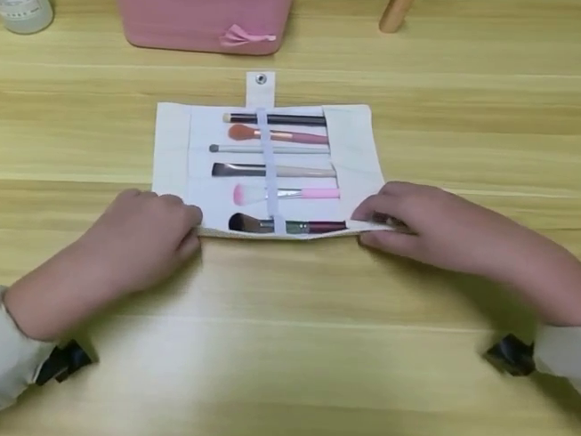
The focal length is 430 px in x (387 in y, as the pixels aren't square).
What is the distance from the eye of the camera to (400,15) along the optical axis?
511 millimetres

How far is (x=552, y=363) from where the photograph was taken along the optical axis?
335mm

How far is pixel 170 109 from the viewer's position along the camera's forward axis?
438 mm

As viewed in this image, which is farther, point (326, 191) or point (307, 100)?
point (307, 100)

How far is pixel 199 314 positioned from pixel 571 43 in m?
0.57

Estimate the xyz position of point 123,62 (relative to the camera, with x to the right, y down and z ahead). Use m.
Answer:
(-0.194, -0.202, 0.464)

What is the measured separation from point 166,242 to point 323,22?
0.39 m

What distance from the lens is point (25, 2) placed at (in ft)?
1.38

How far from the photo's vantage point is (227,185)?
0.42 metres

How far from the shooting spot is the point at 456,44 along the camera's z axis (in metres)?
0.55

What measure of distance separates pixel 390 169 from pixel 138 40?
1.087 feet

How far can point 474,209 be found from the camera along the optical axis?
1.120 ft

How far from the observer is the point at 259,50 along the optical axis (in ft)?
1.61

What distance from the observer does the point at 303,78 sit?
0.49 meters

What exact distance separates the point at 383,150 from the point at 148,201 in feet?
0.86

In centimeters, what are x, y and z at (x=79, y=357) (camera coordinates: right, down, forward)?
(-16.0, 11.9, 31.7)

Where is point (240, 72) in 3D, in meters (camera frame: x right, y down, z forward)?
(-0.057, -0.187, 0.485)

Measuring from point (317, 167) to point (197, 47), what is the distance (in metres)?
0.22

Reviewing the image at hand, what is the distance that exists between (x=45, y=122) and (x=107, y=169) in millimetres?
97
